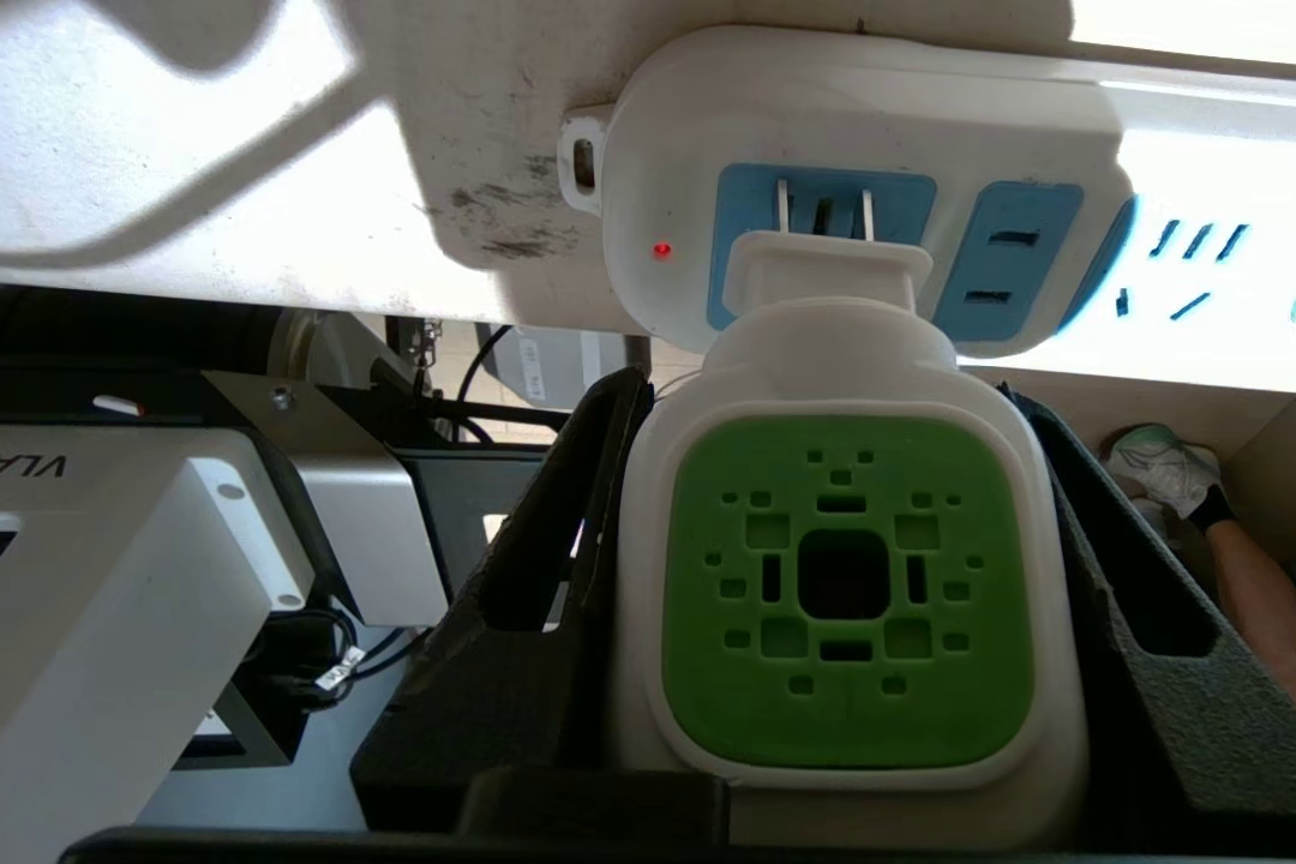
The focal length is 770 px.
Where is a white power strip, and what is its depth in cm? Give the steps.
Pixel: (1200, 229)
Edges: (1030, 366), (1051, 60)
Size in pixels = √((1051 - 1030)² + (366 - 60)²) = 307 px
Physical size ≈ 6.3 cm
Depth = focal length × physical size / size in pixels = 770 × 6.3 / 307 = 15.8 cm
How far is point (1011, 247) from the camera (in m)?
0.15
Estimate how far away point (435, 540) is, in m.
0.41
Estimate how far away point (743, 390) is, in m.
0.10
